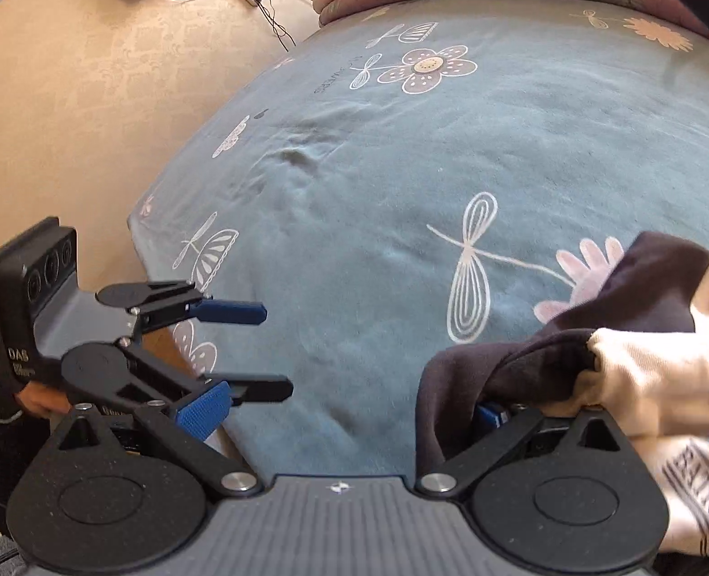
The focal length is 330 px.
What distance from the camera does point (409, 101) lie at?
0.428m

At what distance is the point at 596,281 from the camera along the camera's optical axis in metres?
0.207

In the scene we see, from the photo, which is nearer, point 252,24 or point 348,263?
point 348,263

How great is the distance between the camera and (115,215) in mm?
1244

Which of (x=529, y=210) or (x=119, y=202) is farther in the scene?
(x=119, y=202)

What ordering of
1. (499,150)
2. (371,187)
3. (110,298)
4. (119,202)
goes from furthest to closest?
(119,202)
(371,187)
(499,150)
(110,298)

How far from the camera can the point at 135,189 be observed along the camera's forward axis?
126.3 centimetres

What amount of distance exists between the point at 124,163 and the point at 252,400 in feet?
5.008

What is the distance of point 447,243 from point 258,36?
67.18 inches

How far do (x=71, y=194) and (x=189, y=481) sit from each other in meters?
1.635

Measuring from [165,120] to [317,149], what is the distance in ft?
4.073

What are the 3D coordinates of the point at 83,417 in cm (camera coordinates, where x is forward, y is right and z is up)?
(6.5, -7.4, -3.4)

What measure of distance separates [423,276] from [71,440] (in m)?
0.264

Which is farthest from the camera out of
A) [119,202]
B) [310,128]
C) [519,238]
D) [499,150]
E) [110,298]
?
[119,202]

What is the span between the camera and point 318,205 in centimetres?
39.6

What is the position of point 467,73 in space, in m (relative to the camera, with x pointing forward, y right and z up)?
(0.405, 0.168, 0.315)

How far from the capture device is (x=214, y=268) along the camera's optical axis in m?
0.448

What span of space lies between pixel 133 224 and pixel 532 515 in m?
1.025

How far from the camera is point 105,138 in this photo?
107.5cm

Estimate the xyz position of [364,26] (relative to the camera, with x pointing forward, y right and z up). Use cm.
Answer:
(74.0, 3.7, 73.5)

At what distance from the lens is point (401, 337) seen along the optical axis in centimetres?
26.6

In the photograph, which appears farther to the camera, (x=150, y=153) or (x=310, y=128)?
(x=150, y=153)

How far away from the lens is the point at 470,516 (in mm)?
47
